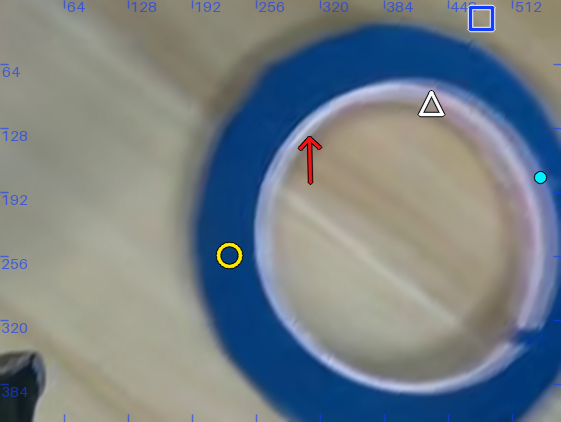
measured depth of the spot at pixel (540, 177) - 9.0 in
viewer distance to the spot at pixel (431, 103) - 8.9 in
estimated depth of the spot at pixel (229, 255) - 8.0 in
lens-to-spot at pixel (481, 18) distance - 9.1 in
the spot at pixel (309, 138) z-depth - 8.5 in
